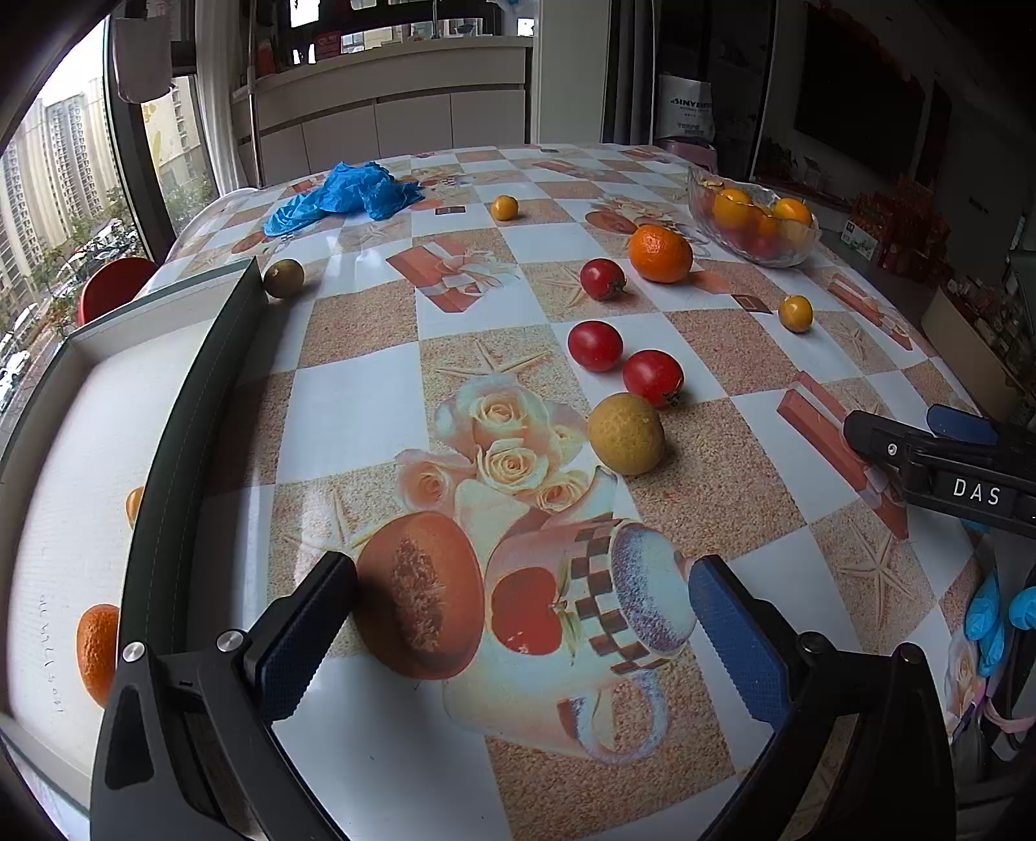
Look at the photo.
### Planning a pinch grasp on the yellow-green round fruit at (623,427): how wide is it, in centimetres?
2.3

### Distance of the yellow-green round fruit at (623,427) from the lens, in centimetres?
12.2

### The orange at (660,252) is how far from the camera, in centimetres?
19.7

